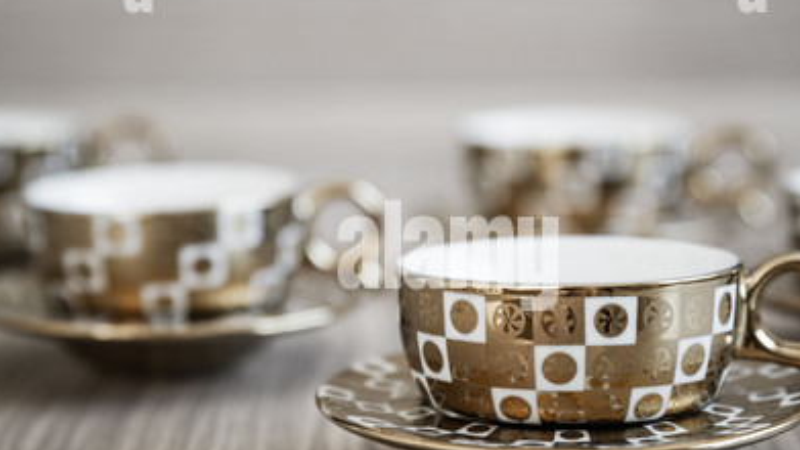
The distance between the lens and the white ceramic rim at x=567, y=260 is 0.61 metres.
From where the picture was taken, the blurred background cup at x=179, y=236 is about 0.66 metres away.
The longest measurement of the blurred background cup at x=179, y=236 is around 0.12 metres.
